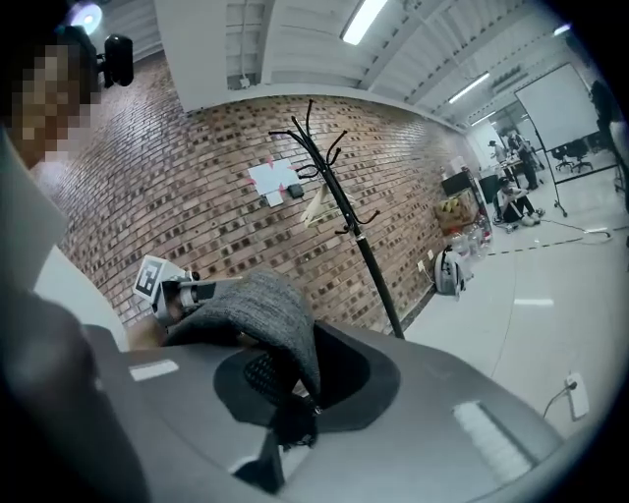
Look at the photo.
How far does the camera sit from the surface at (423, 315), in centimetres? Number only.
118.1

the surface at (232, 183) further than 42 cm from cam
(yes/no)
yes

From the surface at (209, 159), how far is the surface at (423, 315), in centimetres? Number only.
220.2

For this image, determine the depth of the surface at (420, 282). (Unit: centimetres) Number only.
127.2

